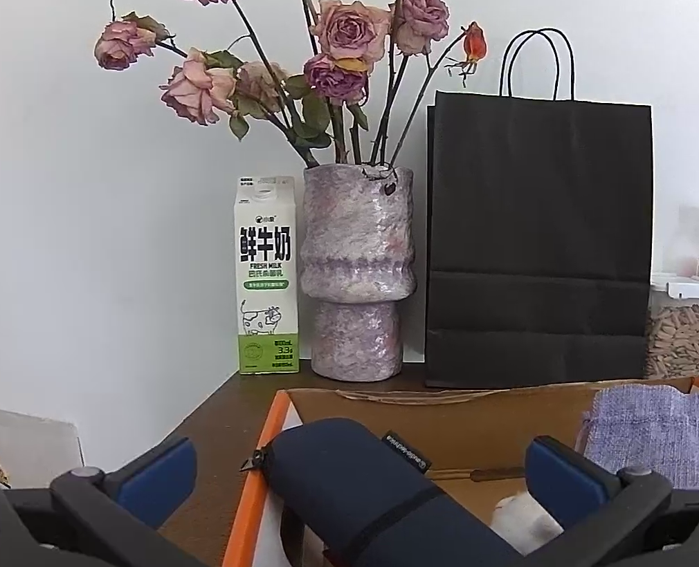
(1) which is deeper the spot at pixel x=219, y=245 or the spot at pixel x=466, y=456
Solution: the spot at pixel x=219, y=245
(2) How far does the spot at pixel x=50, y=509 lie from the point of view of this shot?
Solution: 80 mm
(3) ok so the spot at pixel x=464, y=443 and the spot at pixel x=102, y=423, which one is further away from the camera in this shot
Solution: the spot at pixel x=102, y=423
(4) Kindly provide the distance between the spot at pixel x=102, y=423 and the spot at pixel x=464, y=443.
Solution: 668 mm
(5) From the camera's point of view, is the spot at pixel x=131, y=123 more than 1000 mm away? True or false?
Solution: false
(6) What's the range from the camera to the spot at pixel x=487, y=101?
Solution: 539 mm
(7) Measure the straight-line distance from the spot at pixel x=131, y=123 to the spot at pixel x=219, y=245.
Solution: 239 mm
